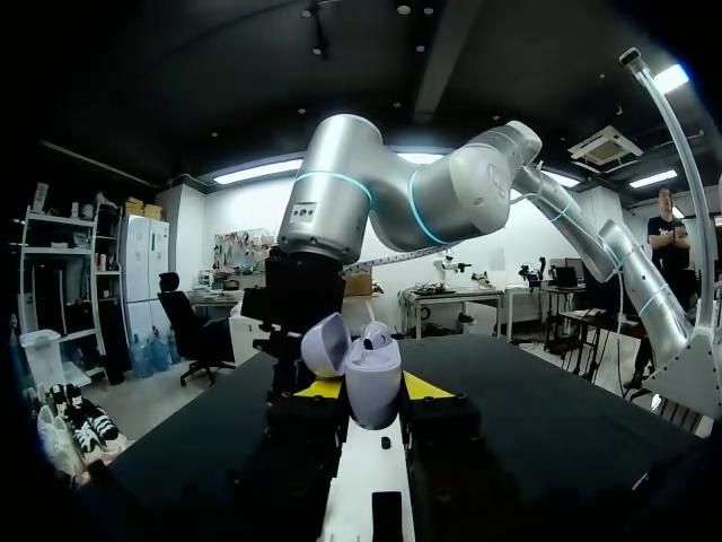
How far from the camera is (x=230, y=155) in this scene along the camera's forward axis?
263.3 centimetres

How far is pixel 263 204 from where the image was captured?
3.099m

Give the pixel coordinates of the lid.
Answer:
(326, 344)

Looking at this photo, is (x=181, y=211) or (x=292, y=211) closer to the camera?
(x=292, y=211)

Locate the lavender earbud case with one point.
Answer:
[372, 384]

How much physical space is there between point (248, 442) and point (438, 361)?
41.3 cm

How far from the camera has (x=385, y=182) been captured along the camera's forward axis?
251 millimetres

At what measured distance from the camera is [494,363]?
0.457m

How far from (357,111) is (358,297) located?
8.183 feet

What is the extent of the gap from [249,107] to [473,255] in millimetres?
3691

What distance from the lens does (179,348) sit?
1.612 m

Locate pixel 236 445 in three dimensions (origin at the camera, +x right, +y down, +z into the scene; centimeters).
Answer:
(-17.6, 20.0, 20.7)

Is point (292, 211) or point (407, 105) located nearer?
point (292, 211)

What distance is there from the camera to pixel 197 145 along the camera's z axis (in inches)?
97.52

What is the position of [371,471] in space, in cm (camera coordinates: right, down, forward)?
(-0.6, 18.6, 18.3)

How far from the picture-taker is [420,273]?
3.092m

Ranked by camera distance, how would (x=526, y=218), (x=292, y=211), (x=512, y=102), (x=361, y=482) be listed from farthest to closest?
1. (x=526, y=218)
2. (x=512, y=102)
3. (x=292, y=211)
4. (x=361, y=482)

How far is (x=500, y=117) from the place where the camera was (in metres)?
2.506

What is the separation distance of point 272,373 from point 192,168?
3986 mm
